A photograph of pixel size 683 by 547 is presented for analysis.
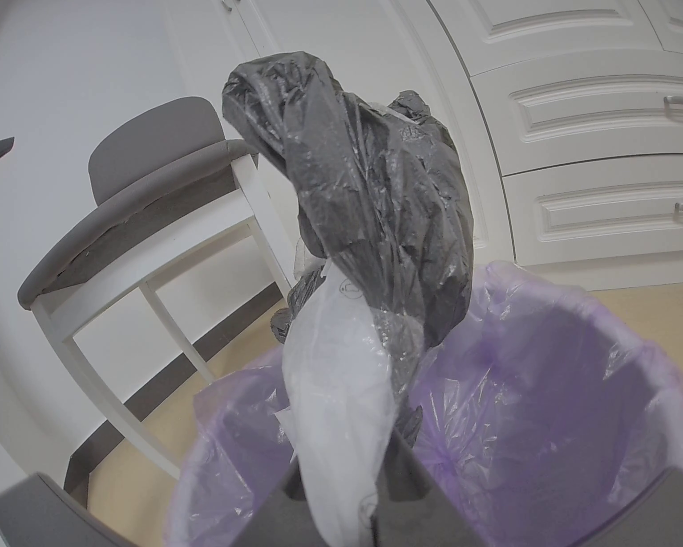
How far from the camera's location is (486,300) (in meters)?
0.132

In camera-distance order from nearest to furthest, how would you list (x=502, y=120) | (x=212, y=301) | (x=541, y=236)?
(x=502, y=120) → (x=541, y=236) → (x=212, y=301)

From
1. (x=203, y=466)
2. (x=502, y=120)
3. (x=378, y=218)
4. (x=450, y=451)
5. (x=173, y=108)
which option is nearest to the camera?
(x=378, y=218)

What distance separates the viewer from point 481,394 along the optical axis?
0.430 ft

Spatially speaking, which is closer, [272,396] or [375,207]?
[375,207]

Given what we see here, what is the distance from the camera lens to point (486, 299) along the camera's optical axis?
132 millimetres

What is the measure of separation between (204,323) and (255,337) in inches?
9.38

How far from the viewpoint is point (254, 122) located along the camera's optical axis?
55mm

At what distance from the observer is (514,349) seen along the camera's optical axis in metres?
0.115

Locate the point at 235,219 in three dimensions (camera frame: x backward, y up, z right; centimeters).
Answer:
(-25.3, 6.4, -12.3)

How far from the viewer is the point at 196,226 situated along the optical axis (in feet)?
0.769

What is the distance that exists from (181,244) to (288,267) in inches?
5.09

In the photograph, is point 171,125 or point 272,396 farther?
point 171,125

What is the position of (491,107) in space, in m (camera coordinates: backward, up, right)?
(-0.296, 0.285, 0.247)

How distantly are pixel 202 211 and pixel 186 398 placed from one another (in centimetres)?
71.4

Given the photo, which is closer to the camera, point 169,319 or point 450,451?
point 450,451

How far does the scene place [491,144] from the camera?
0.329m

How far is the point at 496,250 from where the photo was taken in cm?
41.4

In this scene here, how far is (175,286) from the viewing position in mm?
786

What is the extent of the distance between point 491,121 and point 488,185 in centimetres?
11.6

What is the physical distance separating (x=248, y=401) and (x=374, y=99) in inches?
20.55

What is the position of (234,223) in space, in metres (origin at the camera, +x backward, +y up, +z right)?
(-0.254, 0.059, -0.124)

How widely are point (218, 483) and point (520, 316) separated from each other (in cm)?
19.4
